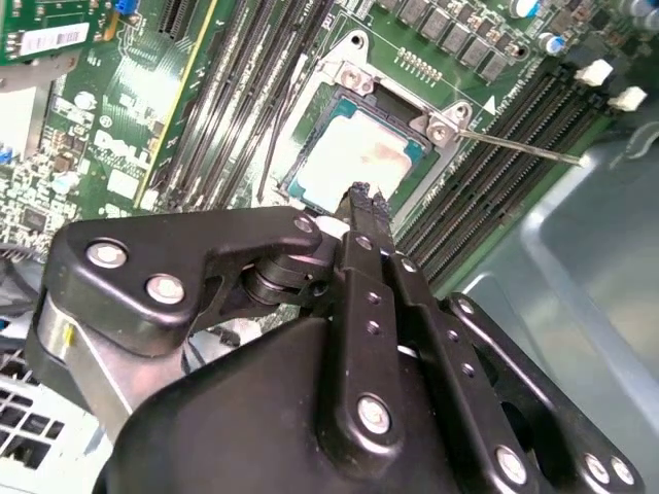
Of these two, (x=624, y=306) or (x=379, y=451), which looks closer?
(x=379, y=451)

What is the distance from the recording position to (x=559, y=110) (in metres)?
0.179

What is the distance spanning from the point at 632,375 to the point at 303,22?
0.576 feet

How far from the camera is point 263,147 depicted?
0.192 m

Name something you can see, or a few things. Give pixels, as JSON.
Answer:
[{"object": "thin locking lever", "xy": [515, 144]}]

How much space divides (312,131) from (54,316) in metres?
0.140

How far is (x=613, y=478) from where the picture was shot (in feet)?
0.260

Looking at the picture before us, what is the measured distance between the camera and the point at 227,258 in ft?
0.298

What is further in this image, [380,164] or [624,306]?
[380,164]

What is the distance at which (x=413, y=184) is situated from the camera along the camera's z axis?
202mm

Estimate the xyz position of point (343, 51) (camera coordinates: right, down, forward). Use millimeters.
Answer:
(7, -80, 170)

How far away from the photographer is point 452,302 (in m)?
0.119

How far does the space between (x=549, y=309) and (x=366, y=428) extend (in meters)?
0.146

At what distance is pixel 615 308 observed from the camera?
15.0 centimetres

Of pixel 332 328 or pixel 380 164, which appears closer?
pixel 332 328

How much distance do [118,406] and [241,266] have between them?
44 mm

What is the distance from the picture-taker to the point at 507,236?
21.6 centimetres

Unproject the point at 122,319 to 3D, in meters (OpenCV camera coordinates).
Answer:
(-0.033, 0.012, 0.064)
